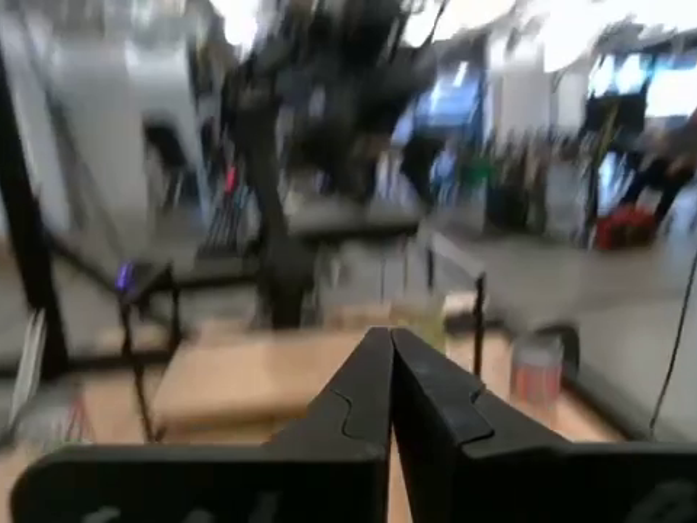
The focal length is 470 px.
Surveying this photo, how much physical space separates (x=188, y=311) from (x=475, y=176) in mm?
4403

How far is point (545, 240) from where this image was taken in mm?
4839

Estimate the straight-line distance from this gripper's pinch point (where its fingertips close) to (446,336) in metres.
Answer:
0.72

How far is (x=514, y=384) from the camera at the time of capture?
0.62m

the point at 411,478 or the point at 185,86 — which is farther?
the point at 185,86

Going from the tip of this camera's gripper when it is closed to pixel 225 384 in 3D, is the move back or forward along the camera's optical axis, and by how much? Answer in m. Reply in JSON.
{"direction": "forward", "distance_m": 0.496}

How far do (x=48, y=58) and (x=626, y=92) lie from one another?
544.3 centimetres

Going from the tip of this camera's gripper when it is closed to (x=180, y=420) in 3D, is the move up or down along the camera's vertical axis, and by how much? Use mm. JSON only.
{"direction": "down", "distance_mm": 168}

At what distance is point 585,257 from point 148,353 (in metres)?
4.23

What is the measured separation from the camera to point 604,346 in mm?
2555

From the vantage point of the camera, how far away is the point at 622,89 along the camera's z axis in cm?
429.5

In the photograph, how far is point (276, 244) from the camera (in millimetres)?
739

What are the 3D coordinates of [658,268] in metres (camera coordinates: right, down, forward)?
(2.529, 0.054, 3.818)

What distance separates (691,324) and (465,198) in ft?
8.67

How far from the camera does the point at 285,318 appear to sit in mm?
781

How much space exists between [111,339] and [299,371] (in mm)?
414

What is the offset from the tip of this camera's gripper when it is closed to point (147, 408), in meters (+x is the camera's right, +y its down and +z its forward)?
(-0.245, 0.153, 0.438)

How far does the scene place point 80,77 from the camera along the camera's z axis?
457.5 centimetres

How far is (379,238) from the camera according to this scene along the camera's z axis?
116.3 centimetres

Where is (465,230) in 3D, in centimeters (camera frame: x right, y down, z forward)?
(125.7, -33.5, 508.5)

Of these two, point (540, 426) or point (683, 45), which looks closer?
point (540, 426)

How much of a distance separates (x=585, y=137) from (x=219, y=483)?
16.754 ft

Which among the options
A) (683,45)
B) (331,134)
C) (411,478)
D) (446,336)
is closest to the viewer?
(411,478)

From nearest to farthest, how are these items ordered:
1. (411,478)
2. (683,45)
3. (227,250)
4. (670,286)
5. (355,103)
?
(411,478)
(355,103)
(227,250)
(670,286)
(683,45)

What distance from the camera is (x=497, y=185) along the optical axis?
4893 millimetres

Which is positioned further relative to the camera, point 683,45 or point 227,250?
point 683,45

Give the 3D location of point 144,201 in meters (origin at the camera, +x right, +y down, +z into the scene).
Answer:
(-2.121, -0.625, 4.898)
